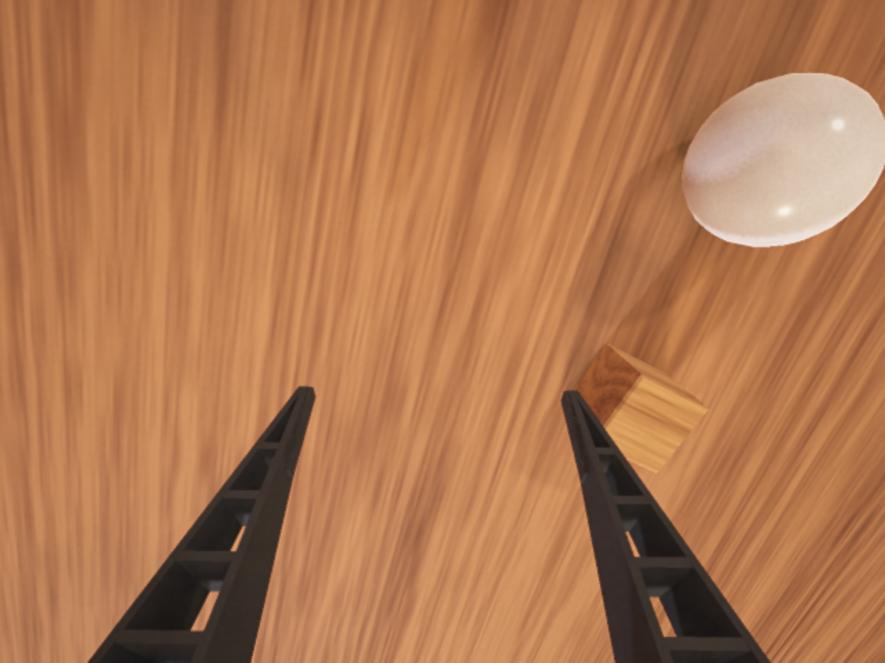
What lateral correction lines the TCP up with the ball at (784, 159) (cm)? Right: 7.3 cm
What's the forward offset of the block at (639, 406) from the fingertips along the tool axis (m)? About 0.006 m
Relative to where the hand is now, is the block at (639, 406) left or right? Right
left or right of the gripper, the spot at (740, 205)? Right
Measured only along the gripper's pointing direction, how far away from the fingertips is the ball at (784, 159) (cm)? About 2.2 cm
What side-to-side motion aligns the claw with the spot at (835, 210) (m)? Right: 0.087 m
